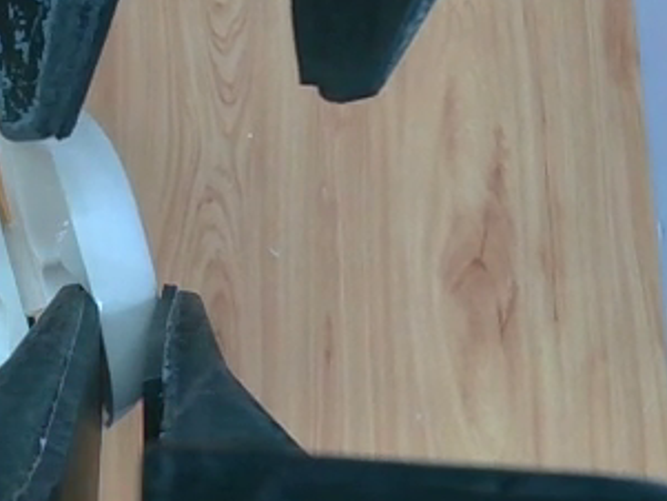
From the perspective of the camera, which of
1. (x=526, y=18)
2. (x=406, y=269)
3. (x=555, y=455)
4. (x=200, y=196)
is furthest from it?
(x=526, y=18)

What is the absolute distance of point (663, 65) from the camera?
0.689 meters

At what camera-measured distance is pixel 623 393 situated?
2.114 feet

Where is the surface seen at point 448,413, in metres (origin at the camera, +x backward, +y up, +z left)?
(-0.566, -0.092, -0.062)

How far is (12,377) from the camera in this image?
0.102 m

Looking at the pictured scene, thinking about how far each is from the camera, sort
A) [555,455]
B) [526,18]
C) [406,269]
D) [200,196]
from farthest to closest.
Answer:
[526,18] > [555,455] > [406,269] > [200,196]

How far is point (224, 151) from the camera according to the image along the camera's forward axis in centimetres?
50.9

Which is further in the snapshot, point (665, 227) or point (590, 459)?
point (665, 227)

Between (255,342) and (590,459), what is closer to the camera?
(255,342)

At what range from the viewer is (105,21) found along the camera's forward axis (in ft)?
0.340

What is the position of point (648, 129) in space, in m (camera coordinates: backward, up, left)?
(-0.697, 0.084, -0.210)

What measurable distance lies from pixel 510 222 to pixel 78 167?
0.500 m

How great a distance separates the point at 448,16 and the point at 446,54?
0.026 m

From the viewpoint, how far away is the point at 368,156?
1.846ft

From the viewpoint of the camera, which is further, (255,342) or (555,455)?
(555,455)

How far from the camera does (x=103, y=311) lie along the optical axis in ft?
0.433

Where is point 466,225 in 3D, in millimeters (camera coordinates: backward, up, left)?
(-595, 16, -76)

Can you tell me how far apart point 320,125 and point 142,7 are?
4.77 inches

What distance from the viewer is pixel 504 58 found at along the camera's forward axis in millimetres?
634

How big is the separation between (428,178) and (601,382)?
173 millimetres

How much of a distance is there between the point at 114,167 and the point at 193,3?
15.57 inches

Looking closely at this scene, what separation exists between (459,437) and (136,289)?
0.454m

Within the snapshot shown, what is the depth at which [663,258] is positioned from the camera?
682 millimetres
